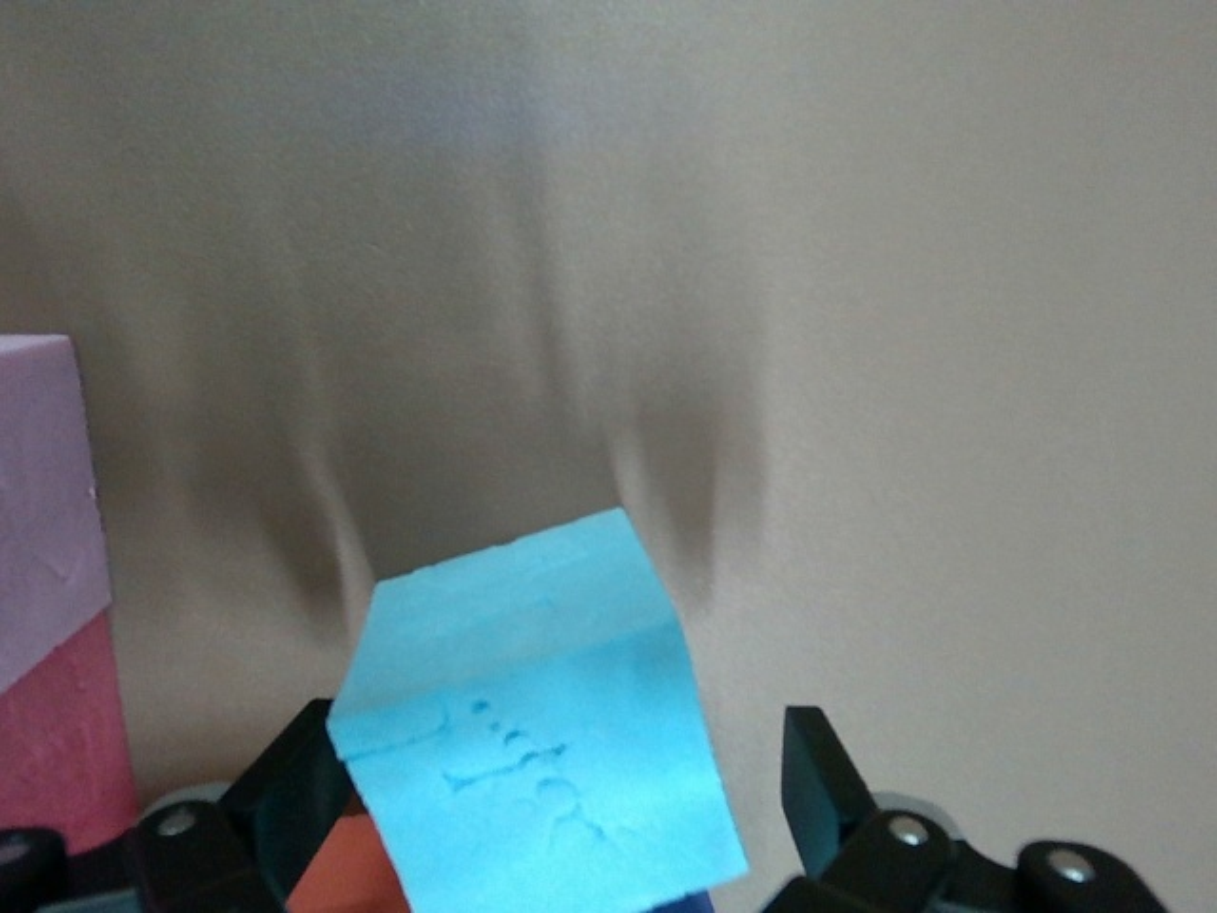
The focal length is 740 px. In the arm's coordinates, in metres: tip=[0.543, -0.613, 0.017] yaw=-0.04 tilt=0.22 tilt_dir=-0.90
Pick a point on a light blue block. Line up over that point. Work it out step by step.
Light blue block: at (535, 744)
Where the gripper would land: (568, 743)
Gap right in the picture ≈ -0.007 m
Gap up in the picture ≈ 0.027 m
Picture right, in the arm's axes = (cos(yaw), sin(yaw)) = (cos(-0.04), sin(-0.04)) = (0.999, -0.040)
Picture up, in the arm's axes = (-sin(yaw), cos(yaw)) = (0.040, 0.999)
Move = gap right × picture right + gap up × picture up = -0.007 × (0.999, -0.040) + 0.027 × (0.040, 0.999) = (-0.006, 0.027) m
New position = tip + move = (0.543, -0.613) + (-0.006, 0.027) = (0.537, -0.586) m
Distance to move = √((-0.006)² + 0.027²) = 0.028 m
Lined up before moving (within 0.02 m)? 0.028 ≥ 0.02, so no
